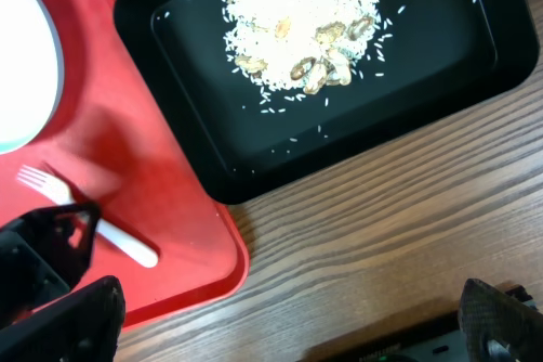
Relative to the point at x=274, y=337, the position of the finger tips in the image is higher.
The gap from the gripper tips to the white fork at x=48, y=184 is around 0.350 metres.
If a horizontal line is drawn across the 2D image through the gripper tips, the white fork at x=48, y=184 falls above it.
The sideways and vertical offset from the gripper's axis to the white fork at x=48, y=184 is 0.244 metres left and 0.090 metres down.
